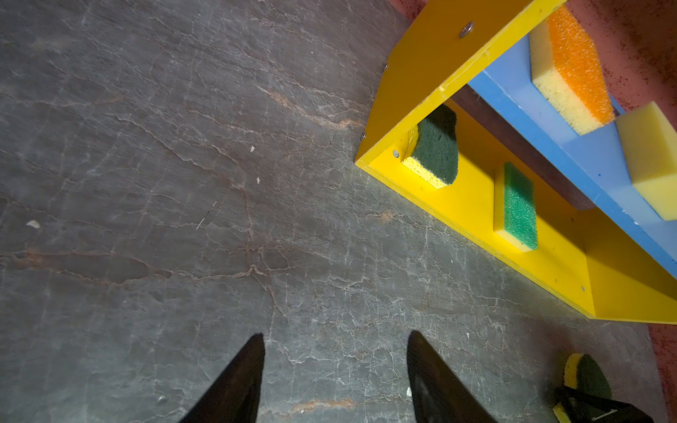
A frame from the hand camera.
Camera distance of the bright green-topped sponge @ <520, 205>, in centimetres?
~35.4 centimetres.

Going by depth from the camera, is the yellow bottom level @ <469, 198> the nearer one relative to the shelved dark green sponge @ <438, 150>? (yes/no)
No.

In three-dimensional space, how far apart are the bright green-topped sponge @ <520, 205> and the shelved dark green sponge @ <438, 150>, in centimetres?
~17.4 centimetres.

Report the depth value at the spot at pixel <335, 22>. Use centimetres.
~32.5 centimetres.

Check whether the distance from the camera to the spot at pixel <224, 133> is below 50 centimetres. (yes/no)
Yes.

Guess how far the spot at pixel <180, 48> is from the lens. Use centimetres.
~21.6 centimetres.

